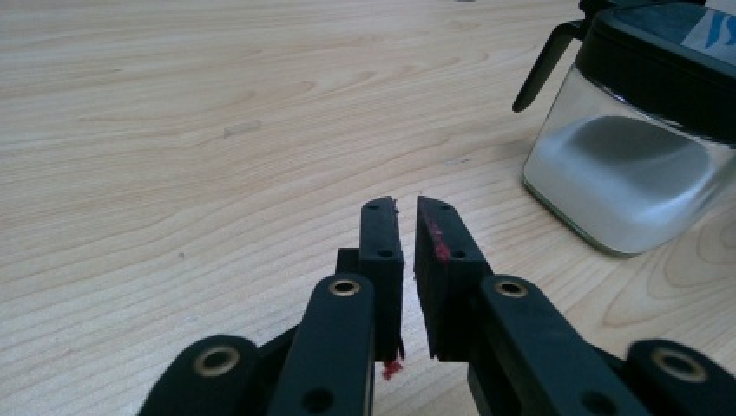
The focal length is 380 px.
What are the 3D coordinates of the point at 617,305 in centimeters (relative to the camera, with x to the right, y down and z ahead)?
(10.4, 4.1, 15.6)

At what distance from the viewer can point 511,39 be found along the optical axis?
368 mm

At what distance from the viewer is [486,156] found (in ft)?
0.73

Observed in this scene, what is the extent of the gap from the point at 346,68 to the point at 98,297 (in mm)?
221

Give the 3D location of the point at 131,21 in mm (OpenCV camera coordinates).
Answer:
(-196, -155, 309)

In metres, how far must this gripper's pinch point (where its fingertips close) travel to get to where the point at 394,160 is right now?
0.10

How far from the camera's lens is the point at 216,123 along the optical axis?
0.22 metres

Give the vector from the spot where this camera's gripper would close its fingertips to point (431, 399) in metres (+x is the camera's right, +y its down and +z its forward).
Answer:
(0.011, 0.056, 0.010)

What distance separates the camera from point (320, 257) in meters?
0.16

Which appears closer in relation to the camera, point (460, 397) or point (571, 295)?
point (460, 397)

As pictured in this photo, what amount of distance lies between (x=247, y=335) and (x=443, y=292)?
0.09 metres

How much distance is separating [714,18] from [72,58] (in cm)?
36.8

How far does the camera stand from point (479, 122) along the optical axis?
9.85 inches

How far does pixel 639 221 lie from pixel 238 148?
0.652ft

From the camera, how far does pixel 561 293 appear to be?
0.16 m

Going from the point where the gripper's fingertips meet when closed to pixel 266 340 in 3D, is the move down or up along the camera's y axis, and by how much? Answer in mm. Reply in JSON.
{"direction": "down", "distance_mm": 39}

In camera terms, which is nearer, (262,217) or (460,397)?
(460,397)

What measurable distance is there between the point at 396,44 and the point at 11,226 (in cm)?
28.8

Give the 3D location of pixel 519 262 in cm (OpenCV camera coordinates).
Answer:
(6.8, 2.4, 16.8)

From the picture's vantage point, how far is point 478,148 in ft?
0.75

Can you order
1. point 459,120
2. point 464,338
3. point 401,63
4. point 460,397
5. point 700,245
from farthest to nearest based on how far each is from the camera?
point 401,63 → point 459,120 → point 700,245 → point 460,397 → point 464,338

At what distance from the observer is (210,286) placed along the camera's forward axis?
0.476 ft

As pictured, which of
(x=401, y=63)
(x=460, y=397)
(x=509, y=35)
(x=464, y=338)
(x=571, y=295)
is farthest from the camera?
(x=509, y=35)

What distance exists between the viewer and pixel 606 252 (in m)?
0.18

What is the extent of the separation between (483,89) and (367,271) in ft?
0.81

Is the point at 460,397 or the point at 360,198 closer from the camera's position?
the point at 460,397

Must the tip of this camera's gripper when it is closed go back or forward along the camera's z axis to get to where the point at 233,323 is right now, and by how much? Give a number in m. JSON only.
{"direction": "forward", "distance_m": 0.022}
